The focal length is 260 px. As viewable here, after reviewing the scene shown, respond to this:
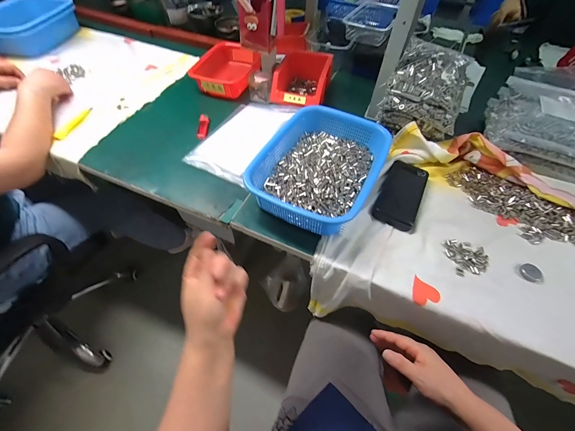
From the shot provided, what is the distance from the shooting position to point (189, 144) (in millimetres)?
602

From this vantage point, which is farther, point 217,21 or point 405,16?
point 217,21

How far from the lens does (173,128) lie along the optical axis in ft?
2.085

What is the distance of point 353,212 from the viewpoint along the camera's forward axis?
0.425m

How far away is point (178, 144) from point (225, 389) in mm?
501

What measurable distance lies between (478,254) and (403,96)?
0.343m

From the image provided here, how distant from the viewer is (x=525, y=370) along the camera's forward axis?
423 mm

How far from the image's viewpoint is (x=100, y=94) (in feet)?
2.386

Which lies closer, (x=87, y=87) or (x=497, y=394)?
(x=497, y=394)

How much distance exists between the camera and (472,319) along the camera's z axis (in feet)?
1.266

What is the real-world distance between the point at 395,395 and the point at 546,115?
2.157 ft

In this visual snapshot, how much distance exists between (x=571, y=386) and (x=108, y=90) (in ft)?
3.802

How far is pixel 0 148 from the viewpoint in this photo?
52.3cm

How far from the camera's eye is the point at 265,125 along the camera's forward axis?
628mm

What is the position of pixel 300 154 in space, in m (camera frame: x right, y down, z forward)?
(0.026, -0.128, 0.548)

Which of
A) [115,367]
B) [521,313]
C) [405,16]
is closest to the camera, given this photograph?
[521,313]

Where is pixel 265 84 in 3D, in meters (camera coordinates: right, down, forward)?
(-0.057, -0.336, 0.672)

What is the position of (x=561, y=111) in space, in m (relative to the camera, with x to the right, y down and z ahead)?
(0.530, -0.202, 0.509)

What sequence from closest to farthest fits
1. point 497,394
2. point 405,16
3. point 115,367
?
point 497,394 → point 405,16 → point 115,367

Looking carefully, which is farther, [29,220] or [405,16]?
[29,220]

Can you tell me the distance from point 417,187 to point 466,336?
0.877 feet

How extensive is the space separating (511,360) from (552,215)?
0.282 m

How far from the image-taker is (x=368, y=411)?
17.27 inches
